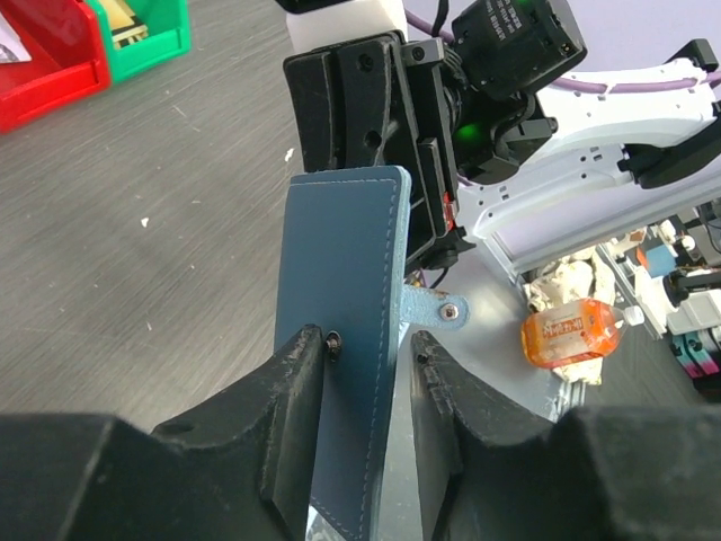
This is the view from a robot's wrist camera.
What's the camera's distance to the spot at (104, 384)? Answer: approximately 40.9 centimeters
If I drew a straight line from the spot at (598, 44) to the spot at (678, 315), how long would it be? Answer: approximately 443.6 centimeters
From the camera's viewpoint, is the spot at (165, 289) closer in than the spot at (598, 44)? Return a boolean. Answer: true
